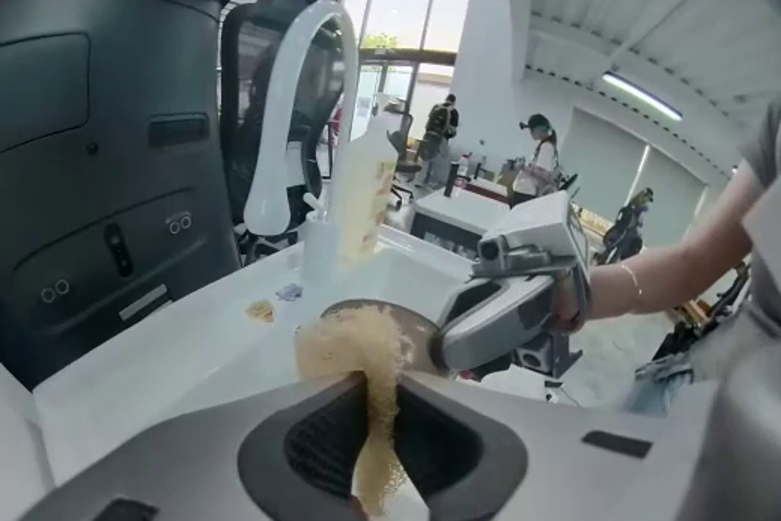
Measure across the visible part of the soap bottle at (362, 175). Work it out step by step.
True size ≈ 31.7 cm
Endpoints: (342, 269), (381, 95)
Size in pixels = √((381 − 342)² + (269 − 95)²) = 178 px
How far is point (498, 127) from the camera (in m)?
3.27
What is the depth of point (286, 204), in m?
0.14
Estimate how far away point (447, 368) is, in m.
0.13
